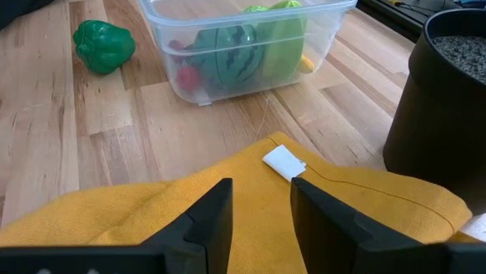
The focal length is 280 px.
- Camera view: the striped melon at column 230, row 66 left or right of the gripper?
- Left
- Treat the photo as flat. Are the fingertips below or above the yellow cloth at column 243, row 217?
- Above
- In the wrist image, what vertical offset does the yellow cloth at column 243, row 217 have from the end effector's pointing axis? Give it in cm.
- Down by 4.6 centimeters
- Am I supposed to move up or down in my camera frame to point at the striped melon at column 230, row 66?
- Up
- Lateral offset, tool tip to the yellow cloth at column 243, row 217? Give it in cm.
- Left by 0.7 centimeters
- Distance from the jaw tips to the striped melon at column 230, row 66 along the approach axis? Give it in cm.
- About 13.6 centimeters
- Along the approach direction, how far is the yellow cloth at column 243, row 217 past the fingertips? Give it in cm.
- About 4.6 centimeters
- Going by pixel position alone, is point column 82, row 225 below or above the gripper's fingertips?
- Below
